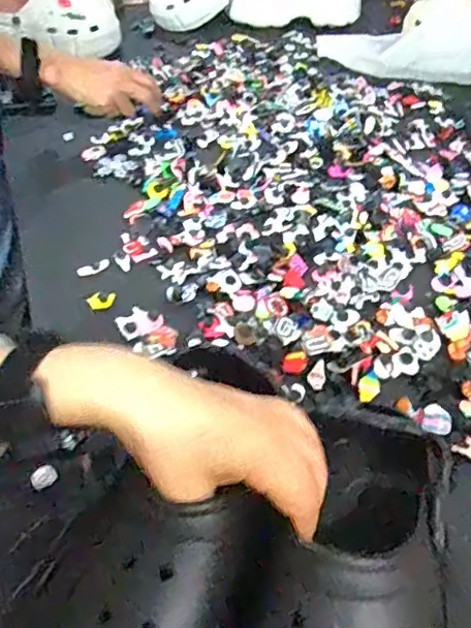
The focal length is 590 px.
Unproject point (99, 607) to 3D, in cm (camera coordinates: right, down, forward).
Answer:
(-6.9, 14.9, 31.9)

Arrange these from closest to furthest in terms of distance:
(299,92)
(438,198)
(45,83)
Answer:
(438,198)
(45,83)
(299,92)

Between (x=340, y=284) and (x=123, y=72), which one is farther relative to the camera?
(x=123, y=72)

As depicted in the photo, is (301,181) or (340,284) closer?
(340,284)

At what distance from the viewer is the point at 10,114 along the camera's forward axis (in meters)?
0.842

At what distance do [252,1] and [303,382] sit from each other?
3.021ft

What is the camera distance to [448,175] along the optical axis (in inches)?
28.33

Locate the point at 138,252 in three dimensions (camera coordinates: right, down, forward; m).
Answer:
(-0.105, -0.069, 0.647)

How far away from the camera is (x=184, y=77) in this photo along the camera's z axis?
38.11 inches

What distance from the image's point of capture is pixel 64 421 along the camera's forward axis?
33.0 centimetres

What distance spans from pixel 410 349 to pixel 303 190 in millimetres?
276

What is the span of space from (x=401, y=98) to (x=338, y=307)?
19.99 inches

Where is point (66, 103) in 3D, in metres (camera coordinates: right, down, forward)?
(-0.238, -0.299, 0.822)

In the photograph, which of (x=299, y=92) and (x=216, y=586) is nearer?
(x=216, y=586)

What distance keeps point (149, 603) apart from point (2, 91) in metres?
0.732

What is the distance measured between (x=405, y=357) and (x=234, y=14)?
90.3 centimetres

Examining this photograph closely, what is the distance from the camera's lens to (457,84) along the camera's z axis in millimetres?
907

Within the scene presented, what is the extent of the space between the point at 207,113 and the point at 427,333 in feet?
1.688

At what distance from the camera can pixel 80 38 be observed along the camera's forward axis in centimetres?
103.3

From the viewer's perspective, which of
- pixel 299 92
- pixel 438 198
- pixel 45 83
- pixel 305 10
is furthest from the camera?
pixel 305 10

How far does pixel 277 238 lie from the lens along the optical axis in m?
0.642

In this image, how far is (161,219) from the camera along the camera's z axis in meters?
0.691

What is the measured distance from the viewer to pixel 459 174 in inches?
28.24
